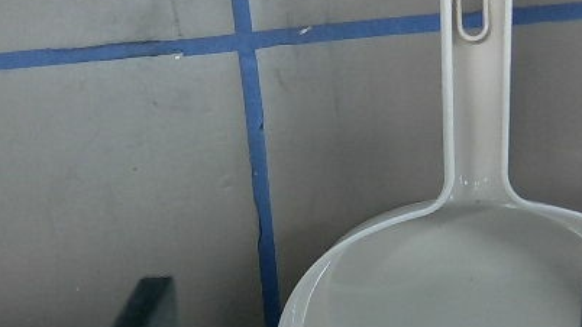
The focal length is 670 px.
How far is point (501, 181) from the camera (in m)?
0.385
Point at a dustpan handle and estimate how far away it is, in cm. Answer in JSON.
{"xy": [475, 57], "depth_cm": 38.3}
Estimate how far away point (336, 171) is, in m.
0.390
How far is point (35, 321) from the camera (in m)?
0.403
